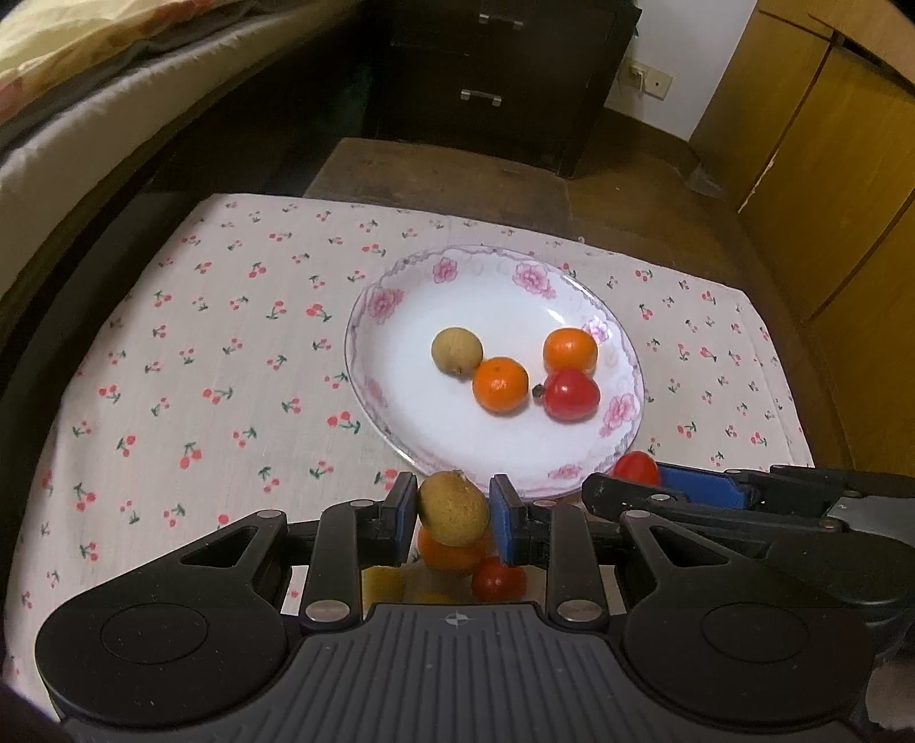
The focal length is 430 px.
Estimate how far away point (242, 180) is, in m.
0.42
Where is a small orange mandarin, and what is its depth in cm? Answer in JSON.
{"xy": [500, 380], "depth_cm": 24.0}
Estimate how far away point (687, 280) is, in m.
0.37
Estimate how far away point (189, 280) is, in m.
0.27
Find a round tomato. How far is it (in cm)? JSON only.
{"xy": [493, 584], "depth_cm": 18.5}
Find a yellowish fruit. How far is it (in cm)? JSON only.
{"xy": [452, 504], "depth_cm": 14.4}
